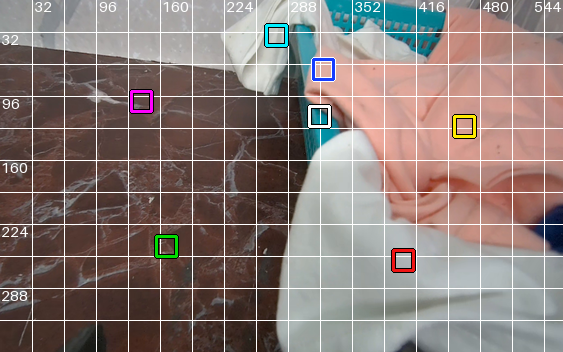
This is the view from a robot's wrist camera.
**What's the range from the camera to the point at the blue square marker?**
roughly 6.0 in

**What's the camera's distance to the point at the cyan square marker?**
roughly 10.4 in

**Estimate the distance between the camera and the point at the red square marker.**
roughly 3.6 in

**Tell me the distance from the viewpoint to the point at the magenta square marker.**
roughly 11.8 in

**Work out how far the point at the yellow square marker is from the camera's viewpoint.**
roughly 7.7 in

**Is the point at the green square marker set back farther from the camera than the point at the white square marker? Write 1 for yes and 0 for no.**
1

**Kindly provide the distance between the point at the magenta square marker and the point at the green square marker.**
roughly 7.4 in

